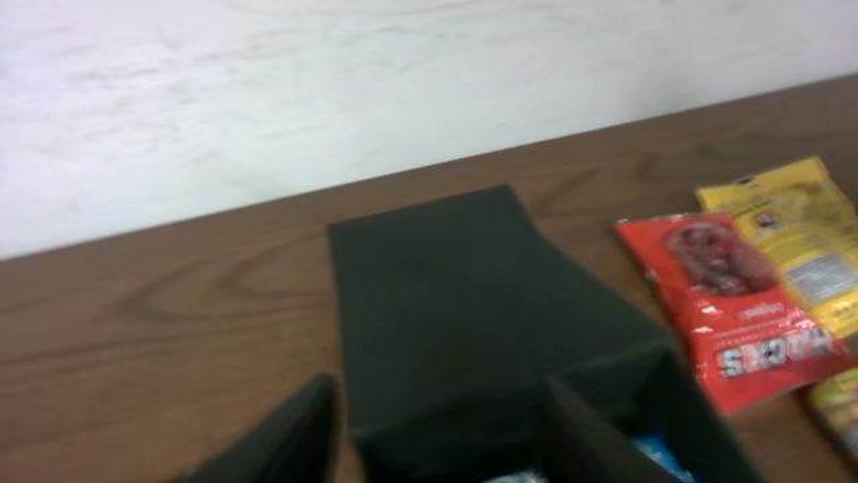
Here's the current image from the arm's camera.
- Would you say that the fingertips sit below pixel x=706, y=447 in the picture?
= no
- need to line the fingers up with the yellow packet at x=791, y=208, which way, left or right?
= right
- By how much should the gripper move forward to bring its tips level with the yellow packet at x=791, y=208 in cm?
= 29.0
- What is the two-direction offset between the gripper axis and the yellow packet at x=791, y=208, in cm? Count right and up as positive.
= [32.1, -7.0]
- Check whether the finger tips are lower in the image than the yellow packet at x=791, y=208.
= yes
